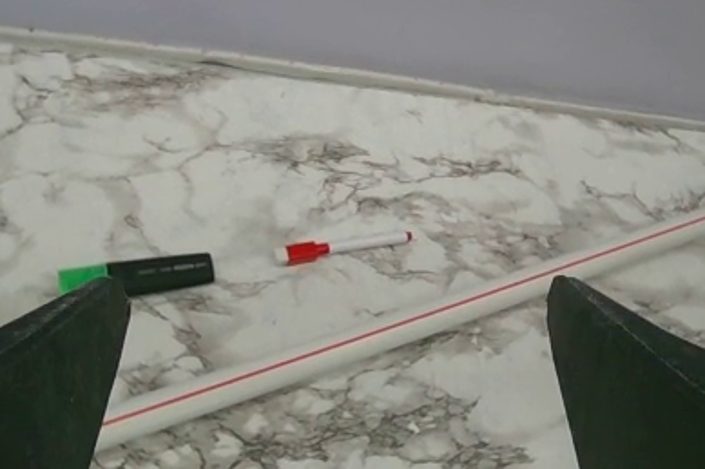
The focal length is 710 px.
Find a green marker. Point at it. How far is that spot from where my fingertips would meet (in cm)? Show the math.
Where the fingertips would meet: at (336, 294), depth ≈ 14.9 cm
Green marker: at (138, 274), depth ≈ 49.6 cm
Forward = object depth − fingertip depth = 49.6 − 14.9 = 34.7 cm
Right of the fingertips ≈ -15.4 cm
Down from the fingertips ≈ 3.0 cm
Straight-line distance = √(forward² + right² + down²) = √(34.7² + (-15.4)² + 3.0²) = 38.1 cm
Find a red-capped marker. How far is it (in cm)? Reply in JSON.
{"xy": [345, 245], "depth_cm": 55.7}
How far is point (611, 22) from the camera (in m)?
0.62
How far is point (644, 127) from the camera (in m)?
0.71
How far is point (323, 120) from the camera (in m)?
0.62
